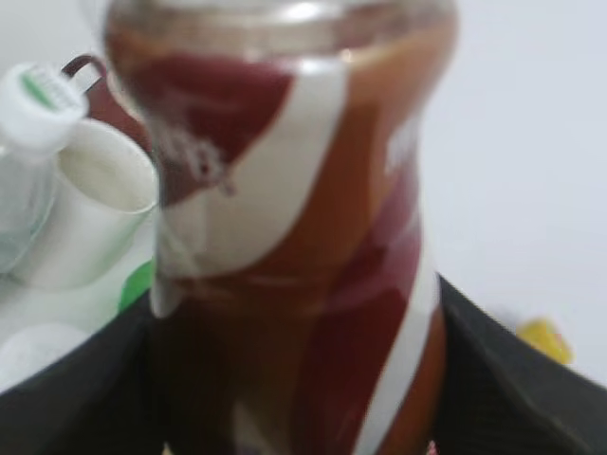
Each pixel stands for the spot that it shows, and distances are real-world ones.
Query: How far is the point at (53, 268) located from the point at (526, 358)? Reply in plain English.
Result: The segment joining the point at (53, 268) and the point at (526, 358) has a length of 31.5 cm.
Query: distance the point at (440, 202) and the point at (552, 270)
Reply in plain English.
Result: Taking depth into account, the point at (440, 202) and the point at (552, 270) are 8.3 cm apart.
Query: Relative to the point at (147, 347), how far back does the point at (440, 202) sit? Reply in plain English.
Result: The front-to-back separation from the point at (147, 347) back to the point at (440, 202) is 24.7 cm.
Query: distance from camera to the point at (53, 268)? Reply in plain English.
Result: Measured from the camera, the point at (53, 268) is 31.6 cm away.
